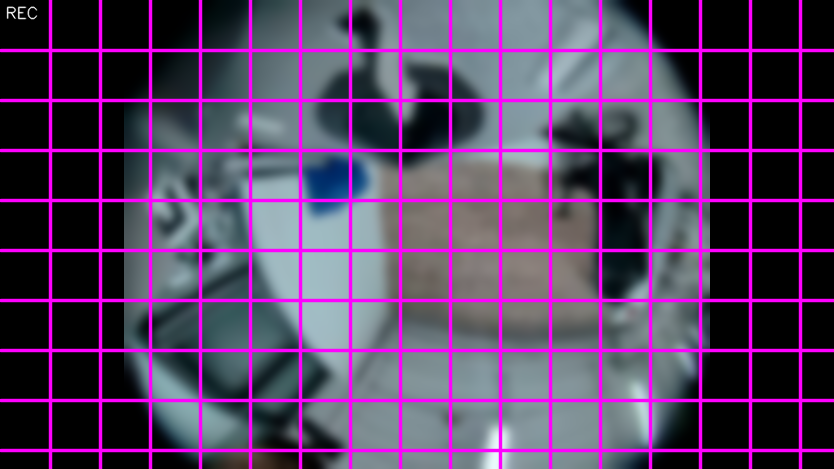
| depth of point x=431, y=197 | 4 feet |
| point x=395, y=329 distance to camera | 6 feet |
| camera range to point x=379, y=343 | 6 feet |
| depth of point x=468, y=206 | 4 feet |
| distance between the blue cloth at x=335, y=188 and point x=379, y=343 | 8 feet |
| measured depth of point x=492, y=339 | 5 feet |
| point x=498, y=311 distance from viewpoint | 4 feet |
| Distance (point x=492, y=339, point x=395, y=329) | 5 feet |
